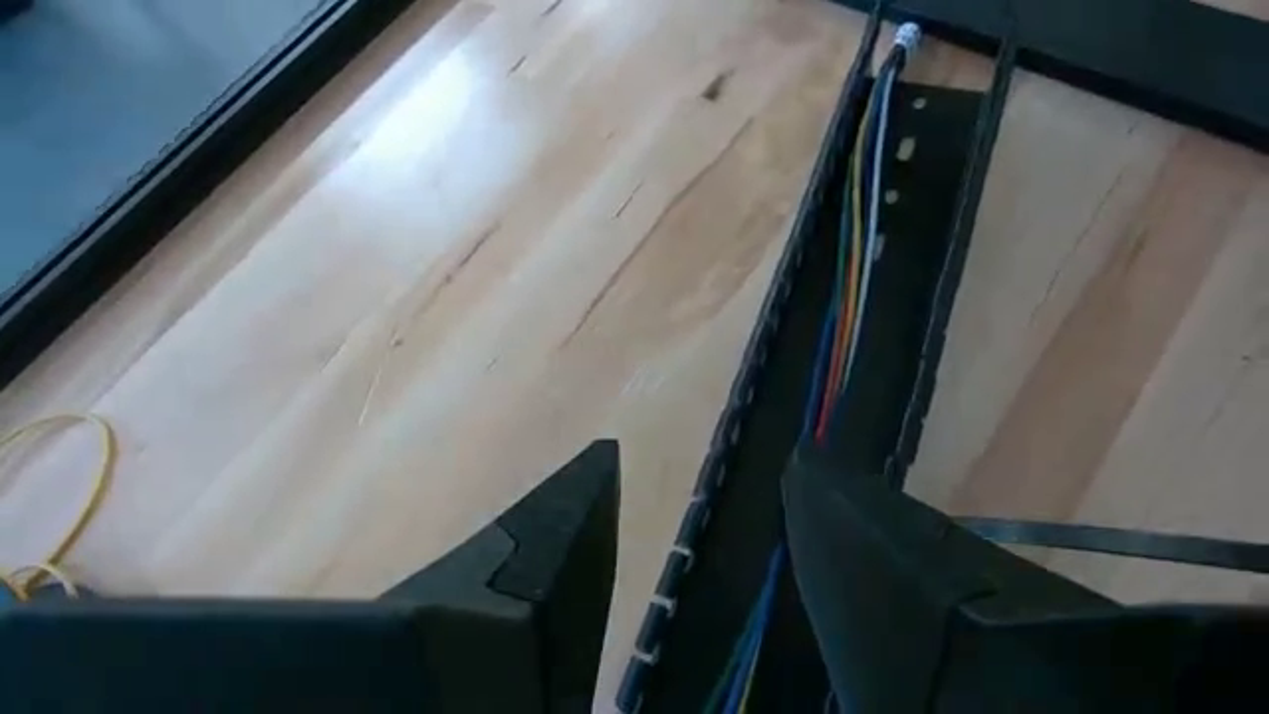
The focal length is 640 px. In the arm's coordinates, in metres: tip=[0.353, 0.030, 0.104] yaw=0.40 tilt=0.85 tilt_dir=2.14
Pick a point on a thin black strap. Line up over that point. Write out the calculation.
Thin black strap: at (1182, 548)
Going straight down, the gripper lands at: (736, 582)
Gap right in the image ~ 0.130 m
Gap up in the image ~ 0.005 m
Image right, in the arm's axes = (cos(yaw), sin(yaw)) = (cos(0.40), sin(0.40)) = (0.921, 0.389)
Image up, in the arm's axes = (-sin(yaw), cos(yaw)) = (-0.389, 0.921)
Move = gap right * image right + gap up * image up = 0.130 * (0.921, 0.389) + 0.005 * (-0.389, 0.921) = (0.118, 0.055) m
New position = tip + move = (0.353, 0.030) + (0.118, 0.055) = (0.471, 0.085) m
Distance to move = sqrt(0.118**2 + 0.055**2) = 0.130 m
Lined up before moving (within 0.02 m)? 0.130 >= 0.02, so no
